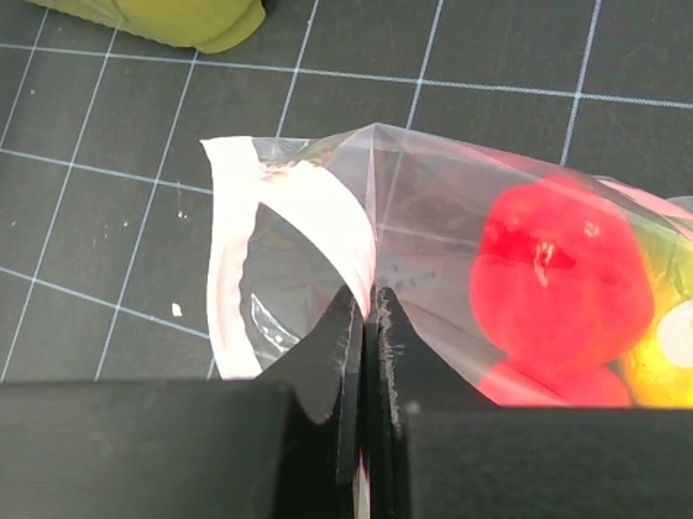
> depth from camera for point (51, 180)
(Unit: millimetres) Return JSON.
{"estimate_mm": 532}
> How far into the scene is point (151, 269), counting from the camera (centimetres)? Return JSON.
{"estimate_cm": 47}
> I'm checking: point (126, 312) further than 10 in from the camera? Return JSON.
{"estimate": true}
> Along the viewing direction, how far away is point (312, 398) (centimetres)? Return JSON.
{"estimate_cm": 8}
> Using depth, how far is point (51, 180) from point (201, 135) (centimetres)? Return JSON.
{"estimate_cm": 17}
